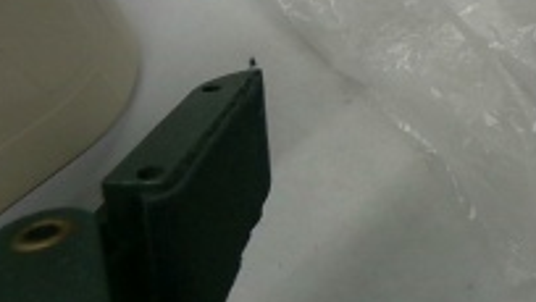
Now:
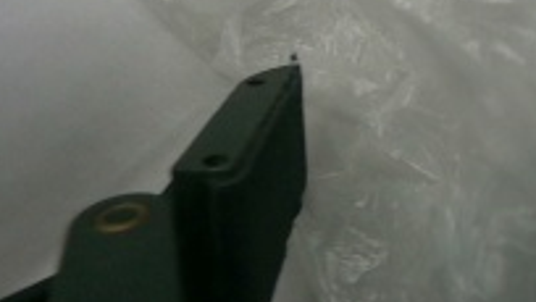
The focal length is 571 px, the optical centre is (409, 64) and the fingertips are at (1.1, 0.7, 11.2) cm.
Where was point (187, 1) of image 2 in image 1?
[324, 23]
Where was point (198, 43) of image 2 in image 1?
[334, 55]
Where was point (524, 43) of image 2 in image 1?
out of view
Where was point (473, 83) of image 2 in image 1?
out of view
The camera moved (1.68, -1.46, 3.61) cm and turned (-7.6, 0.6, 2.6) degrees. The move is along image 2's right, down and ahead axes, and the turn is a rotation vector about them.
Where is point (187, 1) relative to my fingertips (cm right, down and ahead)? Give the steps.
In image 1: (324, 23)
Lens distortion: small
With the camera's turn undone = (324, 23) rotated by (7.6, -0.6, -2.6) degrees = (313, -50)
Shift in x = 313 - 187 = 126 px
Pixels from centre = 313 - 409 = -96 px
Depth = (focal length * move right - pixels from centre * move ahead) / shift = (571 * 1.68 - (-96) * 3.61) / 126 = (959.28 - (-346.56)) / 126 = 1305.84 / 126 = 10.4 cm
Right of the camera = (x - centre x) * depth / focal length = (187 - 409) * 10.4 / 571 = -4.0 cm
Down from the camera = (y - centre y) * depth / focal length = (1 - 64) * 10.4 / 571 = -1.1 cm
Offset = (right, down, depth) - fingertips = (-4.0, -1.1, 10.4) - (1.1, 0.7, 11.2) = (-5.1, -1.8, -0.8) cm
If I closed now, would that point be between the fingertips? no
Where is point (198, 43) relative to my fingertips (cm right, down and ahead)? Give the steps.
In image 1: (334, 55)
Lens distortion: small
With the camera's turn undone = (334, 55) rotated by (7.6, -0.6, -2.6) degrees = (325, -18)
Shift in x = 325 - 198 = 127 px
Pixels from centre = 325 - 409 = -84 px
Depth = (focal length * move right - pixels from centre * move ahead) / shift = (571 * 1.68 - (-84) * 3.61) / 127 = (959.28 - (-303.24)) / 127 = 1262.52 / 127 = 9.9 cm
Right of the camera = (x - centre x) * depth / focal length = (198 - 409) * 9.9 / 571 = -3.7 cm
Down from the camera = (y - centre y) * depth / focal length = (43 - 64) * 9.9 / 571 = -0.4 cm
Offset = (right, down, depth) - fingertips = (-3.7, -0.4, 9.9) - (1.1, 0.7, 11.2) = (-4.8, -1.1, -1.3) cm
If I closed now, would that point be between the fingertips? maybe
